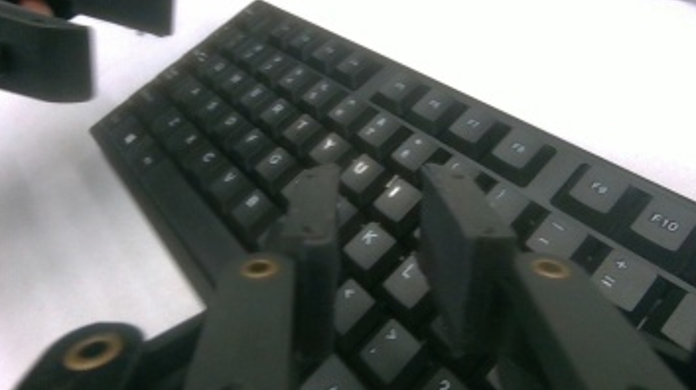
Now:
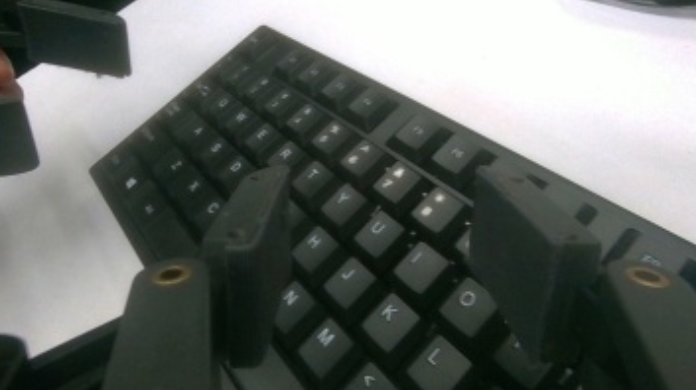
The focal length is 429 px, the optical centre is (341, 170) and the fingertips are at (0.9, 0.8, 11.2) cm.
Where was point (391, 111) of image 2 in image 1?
[376, 71]
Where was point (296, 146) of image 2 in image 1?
[288, 102]
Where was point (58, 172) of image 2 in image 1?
[55, 135]
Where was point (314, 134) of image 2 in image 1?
[304, 92]
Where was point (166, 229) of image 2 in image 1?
[165, 177]
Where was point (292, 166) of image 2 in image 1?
[284, 119]
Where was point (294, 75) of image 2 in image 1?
[287, 42]
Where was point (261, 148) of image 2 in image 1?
[255, 105]
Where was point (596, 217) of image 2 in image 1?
[553, 156]
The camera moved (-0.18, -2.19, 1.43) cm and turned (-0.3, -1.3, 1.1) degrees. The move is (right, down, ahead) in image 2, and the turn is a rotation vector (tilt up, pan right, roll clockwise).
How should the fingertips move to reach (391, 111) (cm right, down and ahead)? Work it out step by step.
Match in image 1: (376, 71)
Lens distortion: small
Corrected for the turn = (376, 71) rotated by (0.3, 1.3, -1.1) degrees = (384, 68)
Shift in y = 68 − 111 = -43 px
Pixels from centre = 68 − 170 = -102 px
Depth = (focal length × move down − pixels from centre × move ahead) ÷ shift = (429 × (-2.19) − (-102) × 1.43) ÷ (-43) = (-939.51 − (-145.86)) ÷ (-43) = -793.65 ÷ (-43) = 18.5 cm
Right of the camera = (x − centre x) × depth ÷ focal length = (391 − 341) × 18.5 ÷ 429 = 2.2 cm
Down from the camera = (y − centre y) × depth ÷ focal length = (111 − 170) × 18.5 ÷ 429 = -2.5 cm
Offset = (right, down, depth) − fingertips = (2.2, -2.5, 18.5) − (0.9, 0.8, 11.2) = (1.3, -3.3, 7.3) cm
Would the fingertips close on that exact spot? no
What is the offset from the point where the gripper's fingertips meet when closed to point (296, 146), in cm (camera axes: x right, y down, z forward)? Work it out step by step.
Match in image 1: (288, 102)
Lens distortion: small
Corrected for the turn = (288, 102) rotated by (0.3, 1.3, -1.1) degrees = (297, 101)
Shift in y = 101 − 146 = -45 px
Pixels from centre = 101 − 170 = -69 px
Depth = (focal length × move down − pixels from centre × move ahead) ÷ shift = (429 × (-2.19) − (-69) × 1.43) ÷ (-45) = (-939.51 − (-98.67)) ÷ (-45) = -840.84 ÷ (-45) = 18.7 cm
Right of the camera = (x − centre x) × depth ÷ focal length = (296 − 341) × 18.7 ÷ 429 = -2.0 cm
Down from the camera = (y − centre y) × depth ÷ focal length = (146 − 170) × 18.7 ÷ 429 = -1.0 cm
Offset = (right, down, depth) − fingertips = (-2.0, -1.0, 18.7) − (0.9, 0.8, 11.2) = (-2.9, -1.8, 7.5) cm
Would the fingertips close on that exact spot? no
